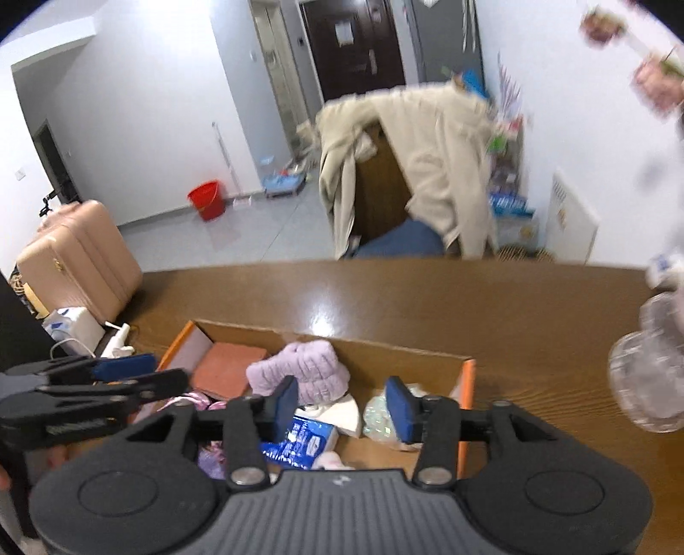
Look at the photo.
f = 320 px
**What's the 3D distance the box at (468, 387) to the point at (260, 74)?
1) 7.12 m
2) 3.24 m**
2)

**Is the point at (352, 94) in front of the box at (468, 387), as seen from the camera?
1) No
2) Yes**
1)

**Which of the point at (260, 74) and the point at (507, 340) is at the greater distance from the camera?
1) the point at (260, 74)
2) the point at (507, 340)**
1)

